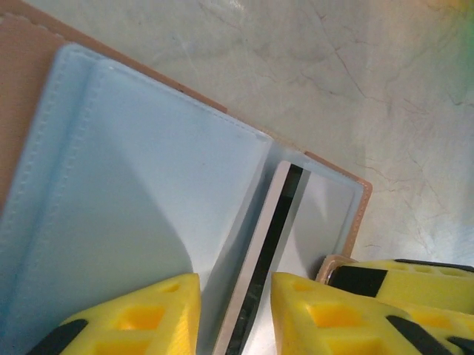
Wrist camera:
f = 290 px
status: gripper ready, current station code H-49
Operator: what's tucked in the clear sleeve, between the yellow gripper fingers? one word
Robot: card
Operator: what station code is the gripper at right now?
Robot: the current station code is H-49.
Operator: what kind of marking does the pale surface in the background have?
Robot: thin crack-like veins
Operator: Wrist camera view: which way, up or down, to aim the gripper at the striped card near 278,214?
Robot: up
Operator: The striped card near 278,214 is on the left or the right of the end effector?
Robot: right
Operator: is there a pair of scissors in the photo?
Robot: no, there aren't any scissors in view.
